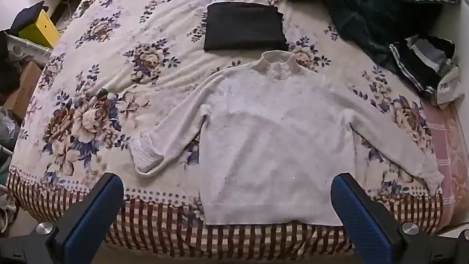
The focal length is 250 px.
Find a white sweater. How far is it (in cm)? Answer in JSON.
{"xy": [273, 145], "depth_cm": 70.4}
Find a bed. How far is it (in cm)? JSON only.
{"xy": [158, 228], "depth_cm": 61.1}
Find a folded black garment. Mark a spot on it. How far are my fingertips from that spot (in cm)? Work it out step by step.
Where the fingertips would meet: pixel (218, 164), depth ≈ 13.1 cm
Folded black garment: pixel (245, 26), depth ≈ 88.3 cm
Ahead = object depth − fingertip depth = 88.3 − 13.1 = 75.2 cm
Right of the fingertips ≈ 9.6 cm
Down from the fingertips ≈ -30.3 cm
Distance = √(ahead² + right² + down²) = √(75.2² + 9.6² + (-30.3)²) = 81.6 cm
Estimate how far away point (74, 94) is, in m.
0.82
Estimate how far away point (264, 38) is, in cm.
85.2
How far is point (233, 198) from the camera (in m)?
0.64
